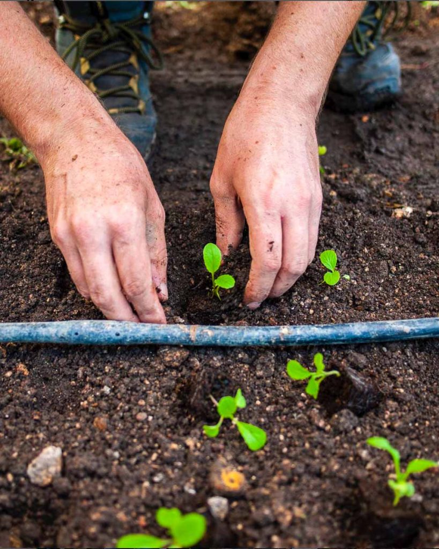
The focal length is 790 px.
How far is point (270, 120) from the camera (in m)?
0.550
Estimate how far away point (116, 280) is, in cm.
51.6
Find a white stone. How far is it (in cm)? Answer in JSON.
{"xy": [45, 466], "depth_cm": 48.4}
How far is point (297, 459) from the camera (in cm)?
49.3
